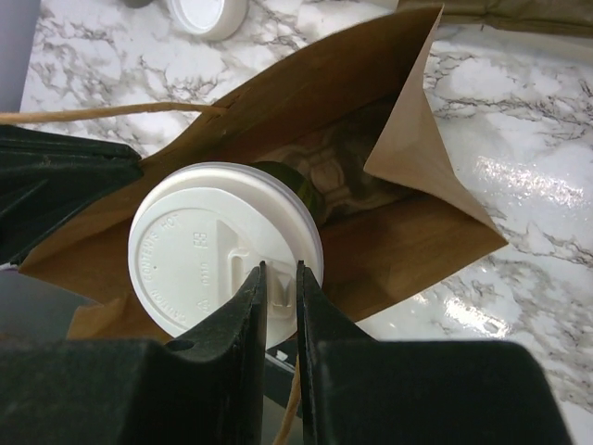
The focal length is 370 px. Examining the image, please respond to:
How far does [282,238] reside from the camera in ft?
0.460

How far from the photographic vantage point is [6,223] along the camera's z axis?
158 millimetres

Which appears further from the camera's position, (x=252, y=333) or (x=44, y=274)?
(x=44, y=274)

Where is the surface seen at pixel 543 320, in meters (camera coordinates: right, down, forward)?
(0.270, 0.106, 0.397)

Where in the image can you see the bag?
(306, 102)

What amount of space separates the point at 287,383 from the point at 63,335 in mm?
460

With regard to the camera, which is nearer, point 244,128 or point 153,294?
point 153,294

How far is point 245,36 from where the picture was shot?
49.4 cm

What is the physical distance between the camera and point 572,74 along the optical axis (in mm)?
368

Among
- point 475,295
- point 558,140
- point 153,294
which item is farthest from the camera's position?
point 475,295

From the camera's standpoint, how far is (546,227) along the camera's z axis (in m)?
0.388

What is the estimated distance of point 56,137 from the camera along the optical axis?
0.493 ft

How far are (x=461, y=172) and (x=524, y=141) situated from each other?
0.229 ft

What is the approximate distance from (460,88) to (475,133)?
0.174 ft

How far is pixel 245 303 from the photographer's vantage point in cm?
10.0

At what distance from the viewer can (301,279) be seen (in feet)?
0.407

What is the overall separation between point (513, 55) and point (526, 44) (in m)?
0.014

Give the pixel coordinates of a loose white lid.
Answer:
[206, 11]

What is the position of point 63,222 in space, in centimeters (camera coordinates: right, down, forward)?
(-10.9, -0.1, 16.7)
